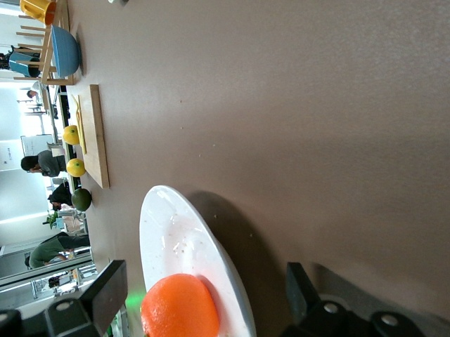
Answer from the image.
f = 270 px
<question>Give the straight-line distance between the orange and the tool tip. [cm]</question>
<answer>7.7</answer>
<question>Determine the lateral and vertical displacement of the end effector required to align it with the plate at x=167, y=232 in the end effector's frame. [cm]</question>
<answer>left by 5.2, then down by 2.4</answer>
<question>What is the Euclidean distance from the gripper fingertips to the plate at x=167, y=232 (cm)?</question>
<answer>14.2</answer>
